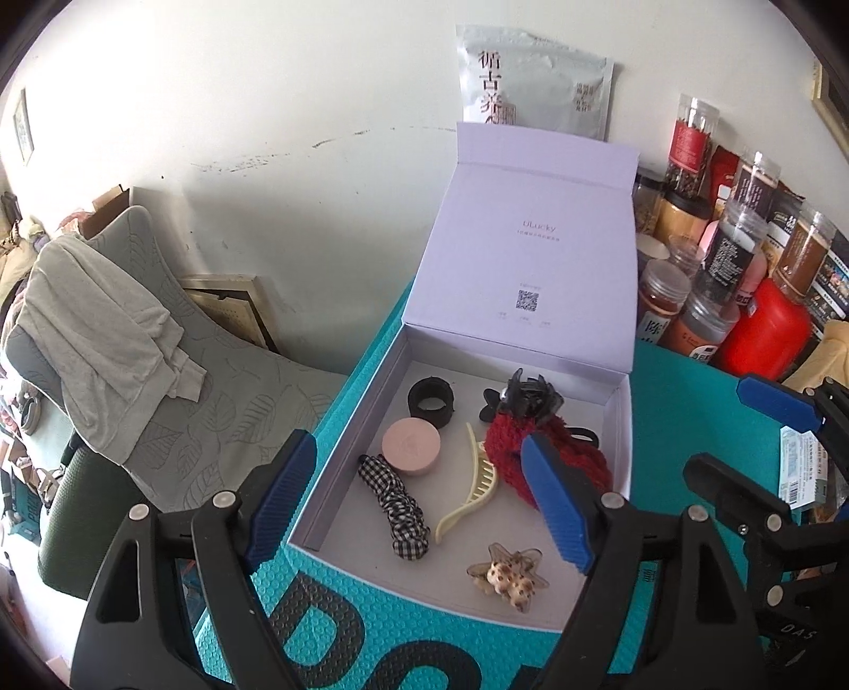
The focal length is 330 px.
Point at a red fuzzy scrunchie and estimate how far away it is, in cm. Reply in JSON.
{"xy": [511, 450], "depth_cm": 23.3}
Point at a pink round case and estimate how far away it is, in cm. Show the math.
Pixel: (412, 446)
Edge pixels: (391, 466), (432, 425)
Size in the image = √((432 - 391)² + (466 - 425)²) = 58 px
Real size ≈ 5.1 cm
Distance from the camera = focal length · real size / size in the image = 330 · 5.1 / 58 = 29.0 cm
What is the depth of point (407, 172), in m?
0.451
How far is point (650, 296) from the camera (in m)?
0.292
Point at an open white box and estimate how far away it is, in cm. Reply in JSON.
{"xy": [622, 425], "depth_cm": 24.4}
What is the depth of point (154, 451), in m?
0.504
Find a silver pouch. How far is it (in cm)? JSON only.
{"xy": [531, 80], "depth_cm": 29.1}
